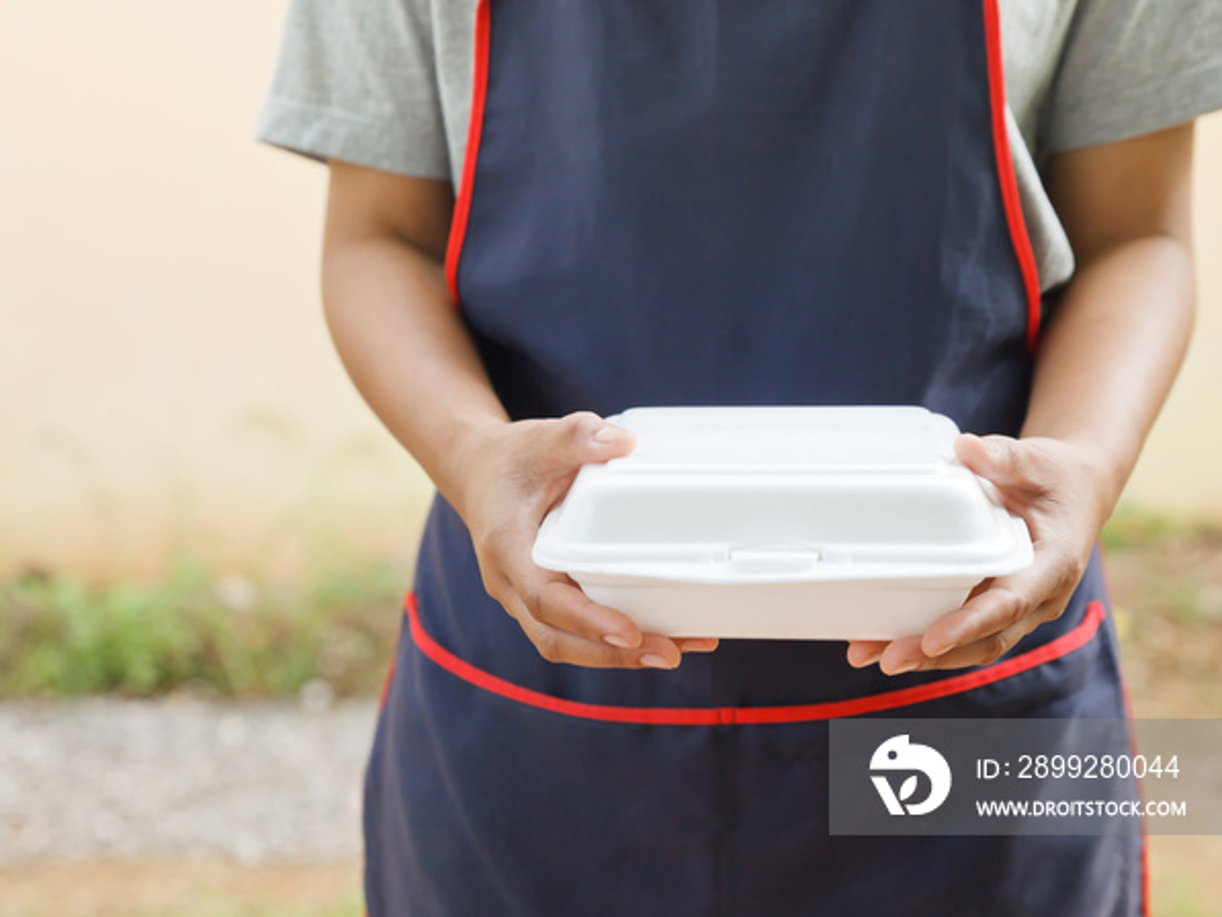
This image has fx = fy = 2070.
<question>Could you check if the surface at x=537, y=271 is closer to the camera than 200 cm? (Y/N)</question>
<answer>Y</answer>
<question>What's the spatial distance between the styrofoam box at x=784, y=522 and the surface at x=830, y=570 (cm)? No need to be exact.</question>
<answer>3</answer>
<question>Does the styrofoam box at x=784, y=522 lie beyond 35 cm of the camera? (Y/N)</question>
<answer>Y</answer>
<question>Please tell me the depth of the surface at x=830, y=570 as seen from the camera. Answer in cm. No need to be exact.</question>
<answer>77</answer>
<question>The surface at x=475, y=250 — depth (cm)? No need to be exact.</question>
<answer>95</answer>
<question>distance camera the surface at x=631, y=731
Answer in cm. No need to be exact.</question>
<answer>92</answer>
